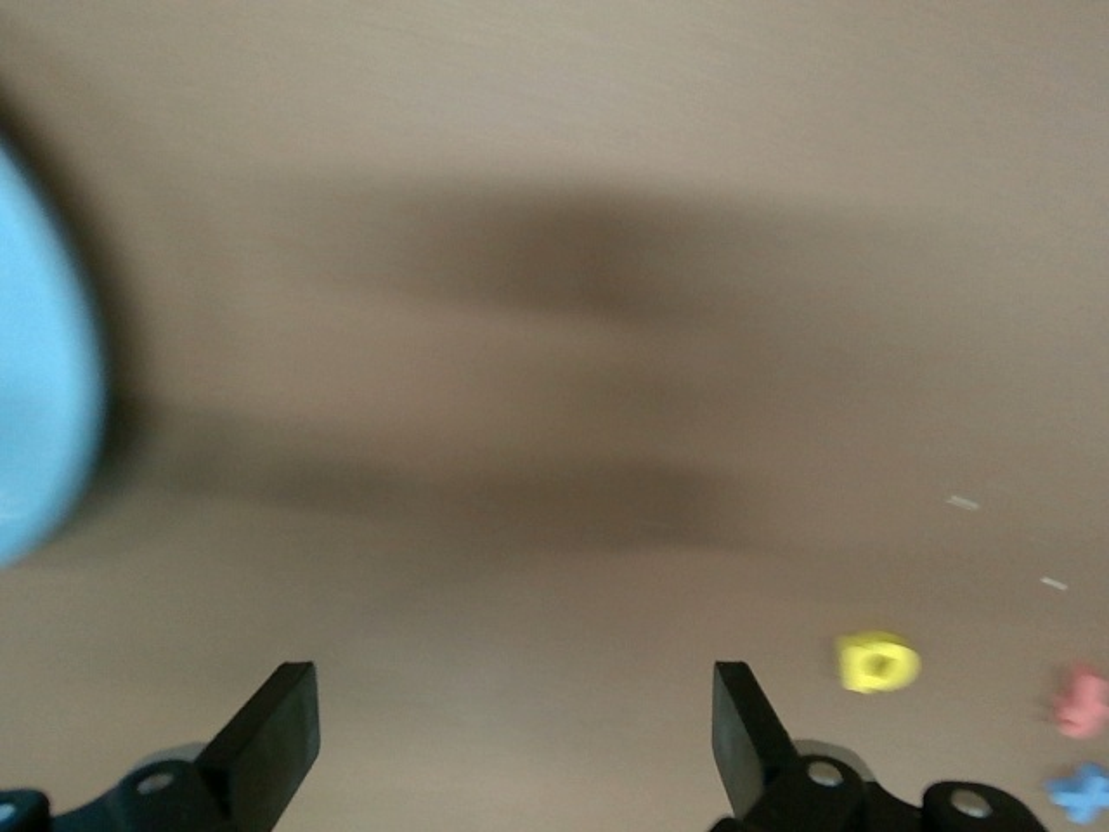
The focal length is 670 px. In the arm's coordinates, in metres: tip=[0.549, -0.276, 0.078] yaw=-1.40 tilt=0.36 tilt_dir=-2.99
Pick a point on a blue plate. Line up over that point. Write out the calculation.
Blue plate: at (52, 359)
Where the gripper would land: (531, 490)
Error right in the image ≈ -0.143 m
Error up in the image ≈ 0.059 m
Image right, in the arm's axes = (cos(yaw), sin(yaw)) = (cos(-1.40), sin(-1.40)) = (0.170, -0.985)
Image up, in the arm's axes = (-sin(yaw), cos(yaw)) = (0.985, 0.170)
Move = error right × image right + error up × image up = -0.143 × (0.170, -0.985) + 0.059 × (0.985, 0.170) = (0.034, 0.151) m
Target = tip + move = (0.549, -0.276) + (0.034, 0.151) = (0.583, -0.125) m
Length of the move = √(0.034² + 0.151²) = 0.155 m
Lined up before the move (within 0.02 m)? 0.155 ≥ 0.02, so no
